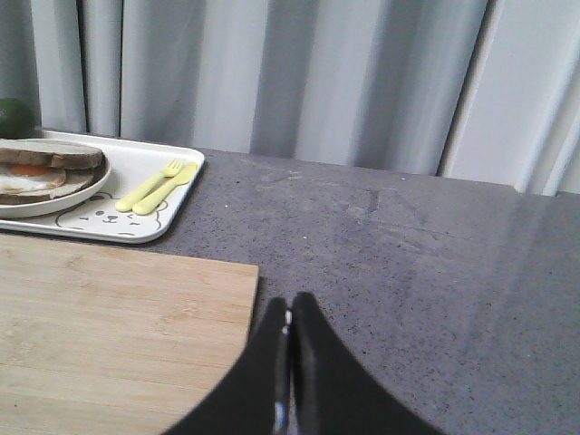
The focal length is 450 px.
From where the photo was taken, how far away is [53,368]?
0.316 meters

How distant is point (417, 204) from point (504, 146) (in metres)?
0.195

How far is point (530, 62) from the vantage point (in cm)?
66.0

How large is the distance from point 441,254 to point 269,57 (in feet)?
1.288

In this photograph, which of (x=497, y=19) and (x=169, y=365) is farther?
(x=497, y=19)

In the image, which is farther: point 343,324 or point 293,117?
point 293,117

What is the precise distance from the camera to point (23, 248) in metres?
0.434

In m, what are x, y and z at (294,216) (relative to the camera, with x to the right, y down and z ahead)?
(0.009, 0.012, 0.585)

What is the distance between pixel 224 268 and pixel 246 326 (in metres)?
0.082

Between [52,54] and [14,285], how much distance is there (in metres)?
0.453

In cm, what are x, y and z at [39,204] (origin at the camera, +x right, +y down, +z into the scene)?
(-27.3, -0.3, 49.6)

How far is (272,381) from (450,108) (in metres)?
0.715

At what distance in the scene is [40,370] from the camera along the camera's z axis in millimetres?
314

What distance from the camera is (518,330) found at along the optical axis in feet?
1.424

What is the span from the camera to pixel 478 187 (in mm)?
740

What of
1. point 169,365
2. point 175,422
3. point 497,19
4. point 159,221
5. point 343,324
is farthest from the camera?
point 497,19

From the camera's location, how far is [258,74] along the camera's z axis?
0.707m

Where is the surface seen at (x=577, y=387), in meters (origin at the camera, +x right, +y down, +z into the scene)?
(0.244, 0.151, 0.376)

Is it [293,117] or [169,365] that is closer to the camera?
[169,365]

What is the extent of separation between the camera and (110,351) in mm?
334

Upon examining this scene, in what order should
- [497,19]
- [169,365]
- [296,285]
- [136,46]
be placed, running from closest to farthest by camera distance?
[169,365] < [296,285] < [497,19] < [136,46]

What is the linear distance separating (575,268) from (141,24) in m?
0.679

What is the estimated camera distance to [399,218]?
61.0cm
